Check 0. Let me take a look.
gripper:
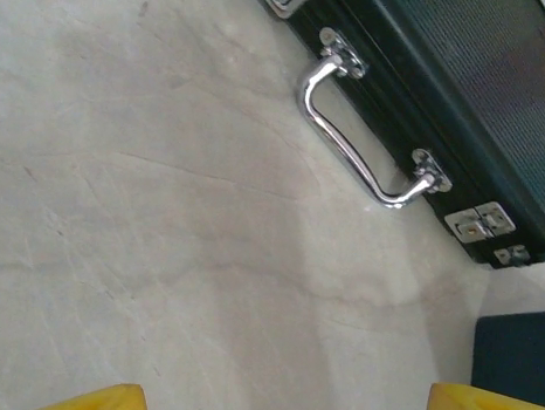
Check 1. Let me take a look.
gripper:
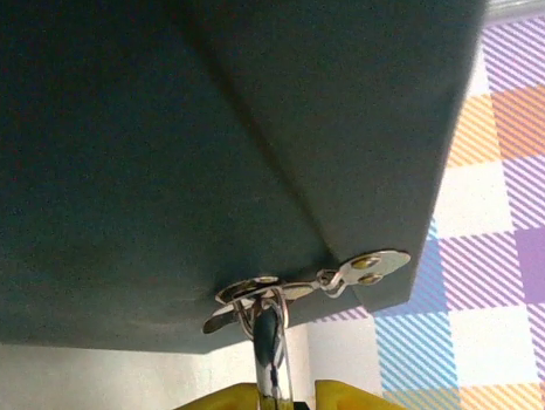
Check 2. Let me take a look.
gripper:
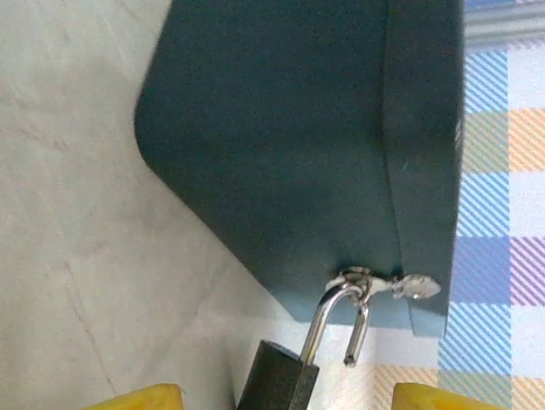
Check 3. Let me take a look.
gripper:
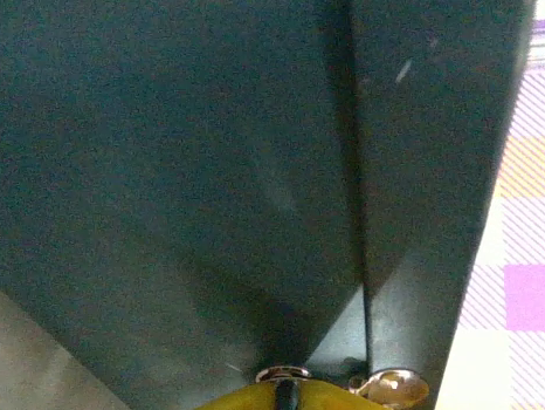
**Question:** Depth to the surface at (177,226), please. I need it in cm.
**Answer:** 6.3

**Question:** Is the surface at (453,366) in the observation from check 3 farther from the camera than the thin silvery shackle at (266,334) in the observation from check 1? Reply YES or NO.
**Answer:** YES

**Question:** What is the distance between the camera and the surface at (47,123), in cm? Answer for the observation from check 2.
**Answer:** 8.7

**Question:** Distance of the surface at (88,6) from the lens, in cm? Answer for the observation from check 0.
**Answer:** 22.8

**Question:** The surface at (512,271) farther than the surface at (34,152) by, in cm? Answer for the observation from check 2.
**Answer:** 49.7

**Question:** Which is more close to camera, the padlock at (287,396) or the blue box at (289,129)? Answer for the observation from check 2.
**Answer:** blue box

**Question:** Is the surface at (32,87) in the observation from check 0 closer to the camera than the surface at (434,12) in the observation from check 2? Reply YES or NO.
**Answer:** NO

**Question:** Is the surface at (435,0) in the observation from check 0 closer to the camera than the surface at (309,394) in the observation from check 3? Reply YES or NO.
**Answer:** NO

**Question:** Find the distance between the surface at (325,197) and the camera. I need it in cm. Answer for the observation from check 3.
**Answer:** 5.6

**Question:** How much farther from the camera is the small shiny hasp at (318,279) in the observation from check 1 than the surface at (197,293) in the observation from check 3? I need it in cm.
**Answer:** 2.5

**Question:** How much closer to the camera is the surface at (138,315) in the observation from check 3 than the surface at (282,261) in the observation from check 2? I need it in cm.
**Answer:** 8.0

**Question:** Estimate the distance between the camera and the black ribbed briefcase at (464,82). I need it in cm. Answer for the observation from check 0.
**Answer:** 27.9

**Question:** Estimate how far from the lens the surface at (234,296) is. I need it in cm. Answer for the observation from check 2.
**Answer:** 16.5

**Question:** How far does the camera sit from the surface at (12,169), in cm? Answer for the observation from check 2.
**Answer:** 8.0

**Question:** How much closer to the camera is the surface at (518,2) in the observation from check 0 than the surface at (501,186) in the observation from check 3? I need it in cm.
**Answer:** 26.7

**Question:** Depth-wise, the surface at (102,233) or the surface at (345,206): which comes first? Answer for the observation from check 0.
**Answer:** surface at (102,233)

